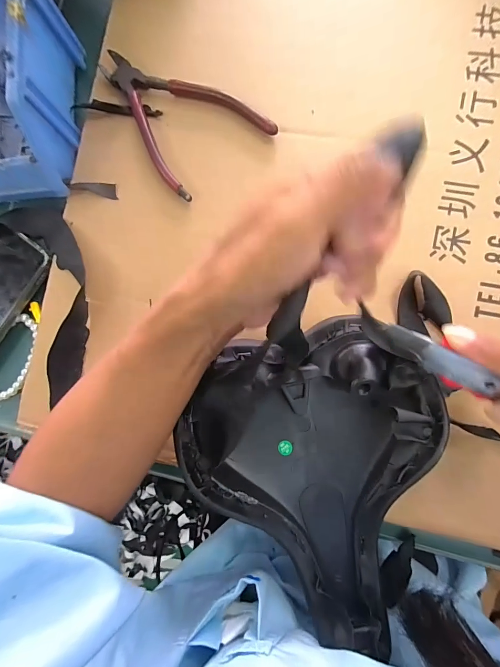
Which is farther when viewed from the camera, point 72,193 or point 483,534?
point 72,193

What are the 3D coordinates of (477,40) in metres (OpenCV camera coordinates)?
(0.186, -0.238, 0.272)

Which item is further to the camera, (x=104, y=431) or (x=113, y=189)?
(x=113, y=189)

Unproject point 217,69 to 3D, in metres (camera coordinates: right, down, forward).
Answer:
(-0.030, -0.240, 0.300)

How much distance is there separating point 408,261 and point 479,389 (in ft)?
0.382

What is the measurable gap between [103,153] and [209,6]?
17.1cm

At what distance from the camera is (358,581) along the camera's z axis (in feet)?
0.674

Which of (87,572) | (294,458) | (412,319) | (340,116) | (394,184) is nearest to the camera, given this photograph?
(394,184)

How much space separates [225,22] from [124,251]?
0.235 m

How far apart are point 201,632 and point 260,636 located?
40 millimetres

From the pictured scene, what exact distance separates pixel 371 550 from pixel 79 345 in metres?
0.276

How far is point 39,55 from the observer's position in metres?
0.267

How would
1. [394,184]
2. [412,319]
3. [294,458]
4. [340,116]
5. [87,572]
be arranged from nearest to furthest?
[394,184] → [87,572] → [294,458] → [412,319] → [340,116]

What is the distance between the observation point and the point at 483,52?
270mm

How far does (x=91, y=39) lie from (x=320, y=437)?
1.450 feet

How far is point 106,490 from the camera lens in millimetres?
191

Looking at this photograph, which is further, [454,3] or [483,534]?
[454,3]

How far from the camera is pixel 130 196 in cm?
28.2

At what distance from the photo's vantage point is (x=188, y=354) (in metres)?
0.170

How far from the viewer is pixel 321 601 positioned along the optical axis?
203 mm

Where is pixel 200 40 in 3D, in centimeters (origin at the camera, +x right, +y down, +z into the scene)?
(-4.6, -27.1, 30.8)

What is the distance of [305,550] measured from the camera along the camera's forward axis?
0.678 feet

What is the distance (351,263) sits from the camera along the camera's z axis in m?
0.155
